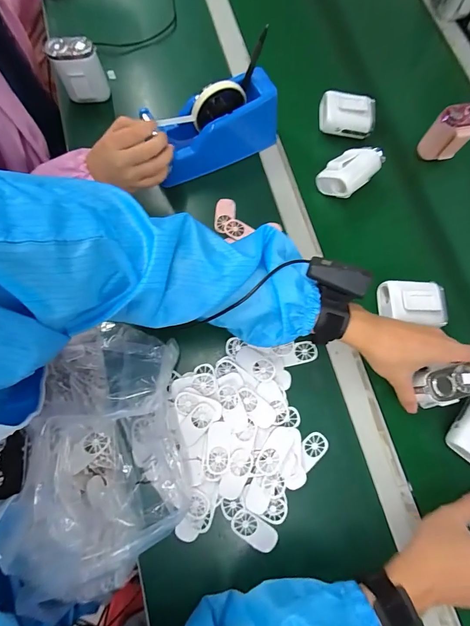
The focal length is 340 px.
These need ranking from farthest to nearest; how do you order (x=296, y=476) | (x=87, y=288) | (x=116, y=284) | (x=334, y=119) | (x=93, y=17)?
1. (x=93, y=17)
2. (x=334, y=119)
3. (x=296, y=476)
4. (x=116, y=284)
5. (x=87, y=288)

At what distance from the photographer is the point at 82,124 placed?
0.618 meters

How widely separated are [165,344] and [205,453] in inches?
5.53

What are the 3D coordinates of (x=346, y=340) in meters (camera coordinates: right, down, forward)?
(0.126, 0.030, 0.374)

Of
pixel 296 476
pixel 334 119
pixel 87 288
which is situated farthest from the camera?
pixel 334 119

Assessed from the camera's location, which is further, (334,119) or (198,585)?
(334,119)

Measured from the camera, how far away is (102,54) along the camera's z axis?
1.988 ft

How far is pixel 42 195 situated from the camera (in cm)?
26.9

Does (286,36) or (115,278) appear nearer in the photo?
(115,278)

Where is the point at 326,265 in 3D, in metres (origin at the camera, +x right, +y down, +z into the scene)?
(0.102, -0.053, 0.367)

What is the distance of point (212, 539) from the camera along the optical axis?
41.1 centimetres

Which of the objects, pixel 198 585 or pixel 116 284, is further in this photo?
pixel 198 585

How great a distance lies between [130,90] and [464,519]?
82.6 centimetres

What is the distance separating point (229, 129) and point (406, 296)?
1.142 ft

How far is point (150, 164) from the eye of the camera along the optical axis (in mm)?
429

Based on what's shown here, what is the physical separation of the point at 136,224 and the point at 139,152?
14.5cm

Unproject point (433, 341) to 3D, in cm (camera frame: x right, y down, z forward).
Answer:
(22.5, 3.2, 37.0)

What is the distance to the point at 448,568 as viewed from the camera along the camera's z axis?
1.090 feet

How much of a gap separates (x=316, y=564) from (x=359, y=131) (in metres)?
0.625

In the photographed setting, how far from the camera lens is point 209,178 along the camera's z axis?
0.550 metres

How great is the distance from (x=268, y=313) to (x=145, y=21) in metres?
0.789

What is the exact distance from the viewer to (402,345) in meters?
0.370

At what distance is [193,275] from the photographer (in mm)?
341
